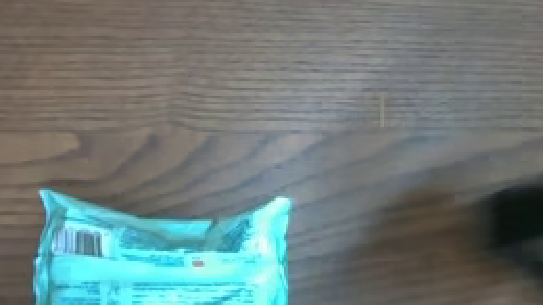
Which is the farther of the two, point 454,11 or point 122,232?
point 454,11

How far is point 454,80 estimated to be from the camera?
0.386 meters

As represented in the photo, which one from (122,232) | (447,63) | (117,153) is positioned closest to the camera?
(122,232)

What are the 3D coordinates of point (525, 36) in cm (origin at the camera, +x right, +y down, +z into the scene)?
(14.8, -6.7, 39.5)

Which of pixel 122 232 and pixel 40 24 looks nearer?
pixel 122 232

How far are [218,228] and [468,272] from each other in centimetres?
14.0

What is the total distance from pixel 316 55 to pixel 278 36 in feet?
0.075

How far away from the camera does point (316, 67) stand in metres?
0.381

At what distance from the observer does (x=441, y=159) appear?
37.6cm

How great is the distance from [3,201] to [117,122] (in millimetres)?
70

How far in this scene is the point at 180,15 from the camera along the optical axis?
38.1cm

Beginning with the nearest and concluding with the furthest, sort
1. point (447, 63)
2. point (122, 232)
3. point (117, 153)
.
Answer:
point (122, 232), point (117, 153), point (447, 63)

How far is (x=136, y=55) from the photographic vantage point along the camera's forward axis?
1.227ft

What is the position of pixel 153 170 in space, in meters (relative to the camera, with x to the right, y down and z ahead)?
(-0.061, 0.010, 0.362)

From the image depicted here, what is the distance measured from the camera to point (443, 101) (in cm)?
38.3

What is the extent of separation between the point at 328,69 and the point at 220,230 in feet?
0.356

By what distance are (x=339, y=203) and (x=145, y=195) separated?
0.103m

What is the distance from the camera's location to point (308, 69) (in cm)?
38.0

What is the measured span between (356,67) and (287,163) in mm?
67

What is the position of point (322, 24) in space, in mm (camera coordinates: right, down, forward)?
(29, -70, 386)

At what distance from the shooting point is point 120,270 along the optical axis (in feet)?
1.054

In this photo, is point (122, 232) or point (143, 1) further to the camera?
point (143, 1)

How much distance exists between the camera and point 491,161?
1.241ft
